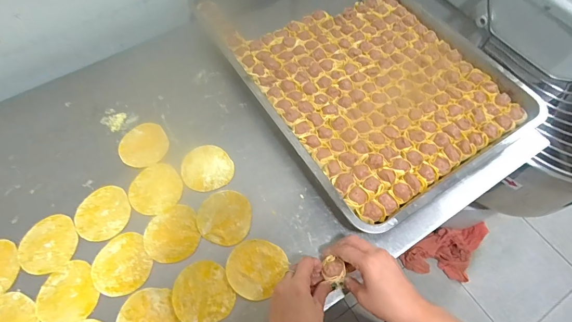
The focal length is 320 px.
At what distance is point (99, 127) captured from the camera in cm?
56.2

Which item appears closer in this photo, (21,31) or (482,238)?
(21,31)

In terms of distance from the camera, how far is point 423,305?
0.359 m

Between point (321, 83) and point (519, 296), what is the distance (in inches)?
45.20

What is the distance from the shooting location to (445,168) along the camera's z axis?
0.493 m

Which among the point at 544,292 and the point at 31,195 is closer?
the point at 31,195

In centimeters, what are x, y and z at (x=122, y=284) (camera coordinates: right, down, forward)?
(-22.6, 17.0, 44.5)

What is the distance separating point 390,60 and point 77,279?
0.615 m

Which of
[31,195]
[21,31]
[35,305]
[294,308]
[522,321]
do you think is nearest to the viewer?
[294,308]

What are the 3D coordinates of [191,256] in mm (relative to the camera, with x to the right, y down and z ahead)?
(-136, 137, 463)

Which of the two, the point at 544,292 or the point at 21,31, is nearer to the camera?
the point at 21,31

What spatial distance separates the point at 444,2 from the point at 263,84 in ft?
1.807

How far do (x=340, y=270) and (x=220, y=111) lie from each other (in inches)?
13.38

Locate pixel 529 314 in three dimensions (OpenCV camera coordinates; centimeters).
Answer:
(85.5, 53.8, 113.1)

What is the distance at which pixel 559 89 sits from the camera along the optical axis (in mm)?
659

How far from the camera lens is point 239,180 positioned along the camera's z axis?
0.517m

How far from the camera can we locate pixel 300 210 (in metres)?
0.493

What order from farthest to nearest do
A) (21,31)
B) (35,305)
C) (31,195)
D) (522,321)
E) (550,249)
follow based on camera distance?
(550,249), (522,321), (21,31), (31,195), (35,305)

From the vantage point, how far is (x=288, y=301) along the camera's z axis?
14.30 inches

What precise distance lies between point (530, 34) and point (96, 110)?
0.861m

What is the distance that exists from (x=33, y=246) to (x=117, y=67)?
0.356 meters

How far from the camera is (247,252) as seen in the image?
18.22 inches

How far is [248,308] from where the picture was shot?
431 mm
